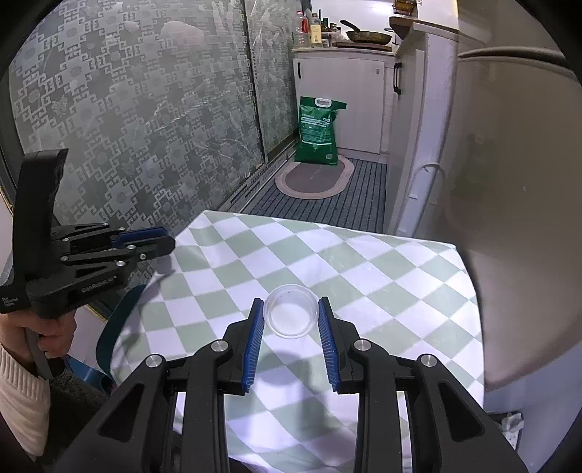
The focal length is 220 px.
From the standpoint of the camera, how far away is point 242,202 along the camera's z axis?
3.155ft

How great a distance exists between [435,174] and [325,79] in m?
1.022

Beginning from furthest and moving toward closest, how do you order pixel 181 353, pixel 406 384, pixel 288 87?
pixel 288 87
pixel 181 353
pixel 406 384

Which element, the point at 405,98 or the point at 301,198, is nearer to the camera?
the point at 405,98

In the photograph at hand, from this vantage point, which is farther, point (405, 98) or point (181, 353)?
point (405, 98)

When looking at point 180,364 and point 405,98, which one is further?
point 405,98

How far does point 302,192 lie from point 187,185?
1.948ft

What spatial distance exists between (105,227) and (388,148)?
1417 millimetres

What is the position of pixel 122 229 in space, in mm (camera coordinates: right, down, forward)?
(-163, -16, 172)

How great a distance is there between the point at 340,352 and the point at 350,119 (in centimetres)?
138.3

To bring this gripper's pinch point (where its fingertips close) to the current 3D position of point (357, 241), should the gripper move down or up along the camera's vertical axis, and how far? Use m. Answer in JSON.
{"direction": "up", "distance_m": 0.041}

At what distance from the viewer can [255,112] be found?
0.878 m

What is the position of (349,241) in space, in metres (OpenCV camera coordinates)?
(0.057, -0.004, 0.214)

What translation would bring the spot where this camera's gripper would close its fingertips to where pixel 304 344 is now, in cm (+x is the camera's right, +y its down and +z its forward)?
(1.0, 3.8, 2.6)

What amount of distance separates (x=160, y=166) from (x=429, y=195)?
0.703 m

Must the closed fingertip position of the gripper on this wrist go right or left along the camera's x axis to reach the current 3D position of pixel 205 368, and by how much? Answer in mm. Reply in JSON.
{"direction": "left", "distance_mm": 30}

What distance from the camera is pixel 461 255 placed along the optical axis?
0.213m

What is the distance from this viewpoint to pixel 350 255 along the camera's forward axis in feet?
0.671

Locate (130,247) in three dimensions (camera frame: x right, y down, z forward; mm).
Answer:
(-130, 2, 147)

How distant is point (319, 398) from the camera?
0.120 meters

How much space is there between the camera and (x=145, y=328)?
0.159m

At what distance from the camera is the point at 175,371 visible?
0.216 feet

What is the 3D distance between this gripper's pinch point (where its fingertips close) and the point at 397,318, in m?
0.091

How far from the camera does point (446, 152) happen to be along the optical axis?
308mm

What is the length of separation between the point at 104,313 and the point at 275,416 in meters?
0.552

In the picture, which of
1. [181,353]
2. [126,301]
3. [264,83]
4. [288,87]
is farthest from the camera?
[288,87]

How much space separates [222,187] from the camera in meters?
0.825
